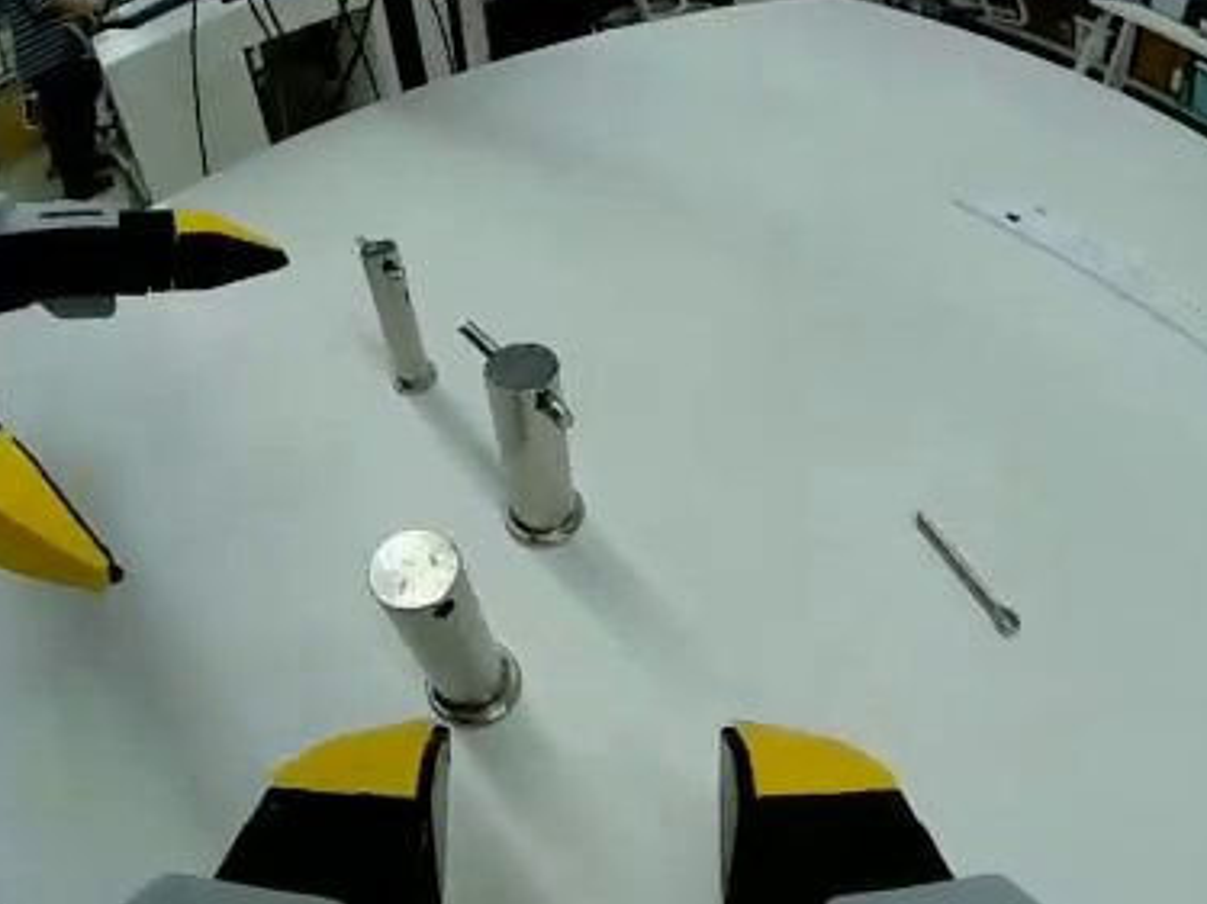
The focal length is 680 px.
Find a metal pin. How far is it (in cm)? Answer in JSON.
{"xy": [423, 590], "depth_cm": 13.1}
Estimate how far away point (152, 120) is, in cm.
152.8
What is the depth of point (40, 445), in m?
0.275
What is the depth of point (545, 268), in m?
0.322
